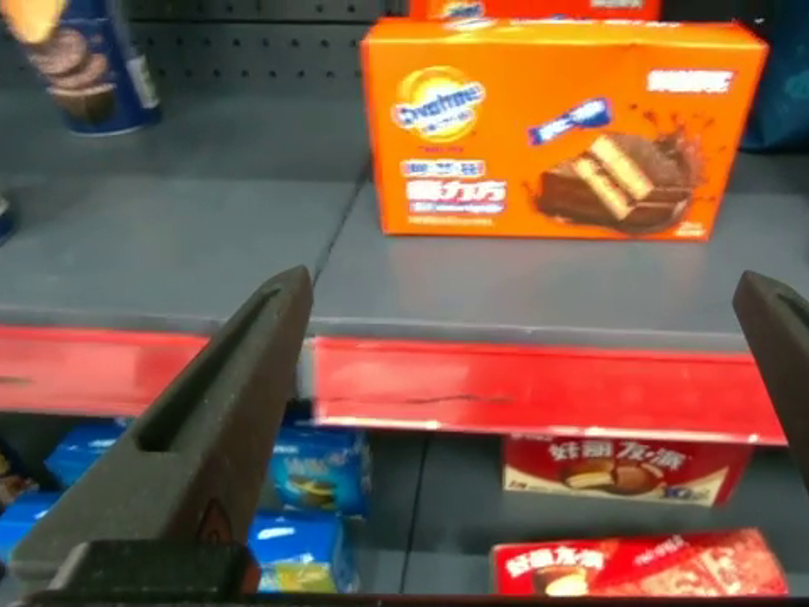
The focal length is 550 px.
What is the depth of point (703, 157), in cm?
28.7
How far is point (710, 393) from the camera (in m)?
0.253
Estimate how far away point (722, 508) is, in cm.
64.8
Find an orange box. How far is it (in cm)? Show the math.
Pixel: (555, 125)
Edges: (369, 124), (740, 132)
Size in the image = √((740 − 369)² + (132 − 124)²) = 371 px
True size ≈ 18.7 cm
Depth = focal length × true size ÷ size in the image = 550 × 18.7 ÷ 371 = 27.7 cm
